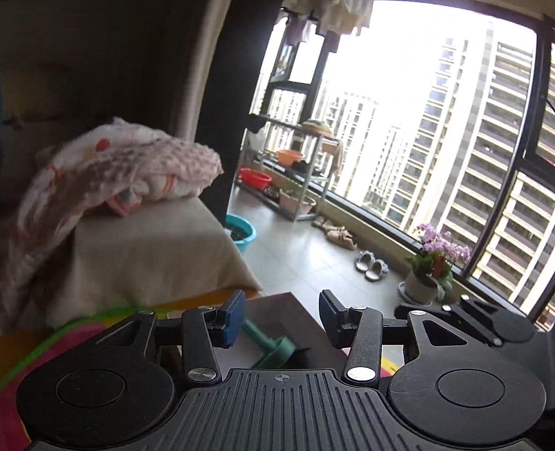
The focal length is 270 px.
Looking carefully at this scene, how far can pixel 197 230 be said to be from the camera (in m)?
0.401

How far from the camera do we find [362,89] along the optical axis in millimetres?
2184

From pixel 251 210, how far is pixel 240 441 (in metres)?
2.255

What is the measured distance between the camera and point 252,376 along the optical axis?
60mm

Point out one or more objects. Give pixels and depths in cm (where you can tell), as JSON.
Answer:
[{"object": "teal basin", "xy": [240, 232]}, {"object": "beige-covered sofa", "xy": [153, 252], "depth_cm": 35.8}, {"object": "floral blanket", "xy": [117, 165], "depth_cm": 32.2}, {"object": "small brown table", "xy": [298, 317], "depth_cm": 39.1}, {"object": "potted flower", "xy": [434, 266], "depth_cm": 148.5}]

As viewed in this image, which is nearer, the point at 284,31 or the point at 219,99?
the point at 219,99

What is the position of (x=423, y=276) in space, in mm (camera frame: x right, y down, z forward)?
(924, 318, 1522)

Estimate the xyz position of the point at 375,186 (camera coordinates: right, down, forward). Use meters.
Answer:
(0.878, -0.358, 2.316)

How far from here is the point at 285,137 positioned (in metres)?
2.690

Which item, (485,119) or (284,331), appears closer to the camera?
(284,331)

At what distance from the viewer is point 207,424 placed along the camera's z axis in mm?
43

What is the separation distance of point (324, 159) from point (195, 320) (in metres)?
2.352

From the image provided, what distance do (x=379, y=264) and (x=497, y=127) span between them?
143.1 cm

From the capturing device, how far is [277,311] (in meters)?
0.410

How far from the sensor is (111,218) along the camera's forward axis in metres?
0.339

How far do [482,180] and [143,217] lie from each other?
2172mm

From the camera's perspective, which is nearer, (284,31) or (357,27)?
(357,27)

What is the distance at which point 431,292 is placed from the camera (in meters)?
1.469
